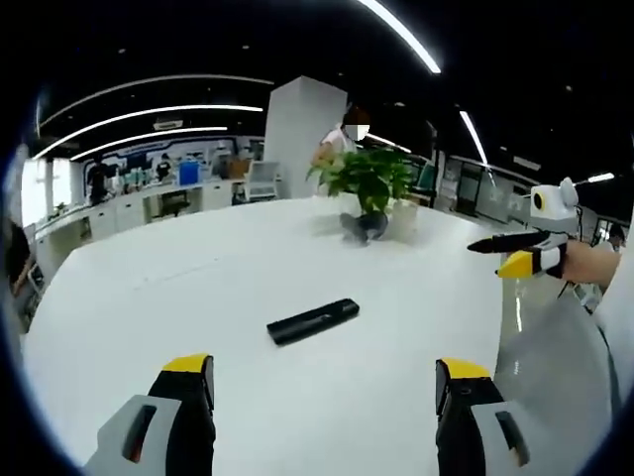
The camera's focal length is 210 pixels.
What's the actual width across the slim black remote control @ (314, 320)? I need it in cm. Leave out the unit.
3.8
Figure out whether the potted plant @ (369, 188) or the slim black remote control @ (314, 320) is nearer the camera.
slim black remote control
